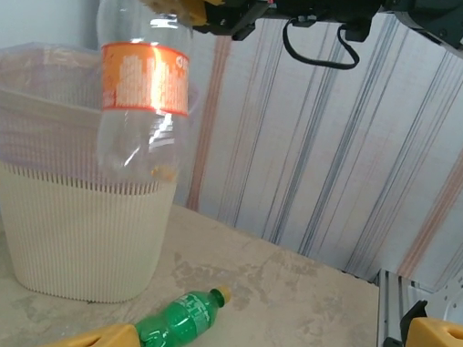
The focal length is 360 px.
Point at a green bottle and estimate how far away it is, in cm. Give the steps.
Position in the image: (166, 331)
Opposite edges: (172, 301), (194, 339)
Size in the image = √((194 - 172)² + (339 - 301)²) = 44 px
Physical size ≈ 5.9 cm
Depth = focal length · physical size / size in the image = 360 · 5.9 / 44 = 48.3 cm
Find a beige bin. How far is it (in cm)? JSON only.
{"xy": [85, 235], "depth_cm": 46.0}
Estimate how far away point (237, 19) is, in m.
0.262
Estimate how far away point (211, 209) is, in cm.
87.9
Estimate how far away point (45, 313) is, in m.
0.488
